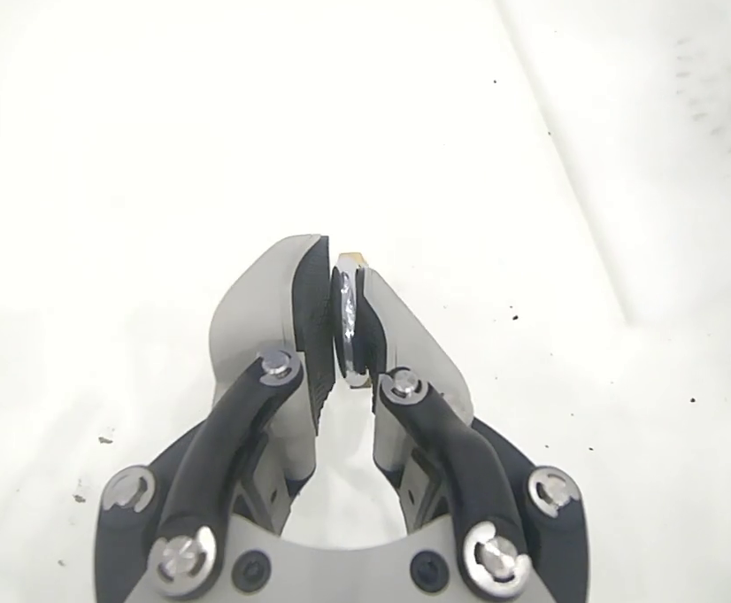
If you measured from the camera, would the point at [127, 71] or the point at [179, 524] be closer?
point at [179, 524]
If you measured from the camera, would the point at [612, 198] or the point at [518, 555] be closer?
point at [518, 555]
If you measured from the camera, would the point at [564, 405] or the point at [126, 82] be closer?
point at [126, 82]
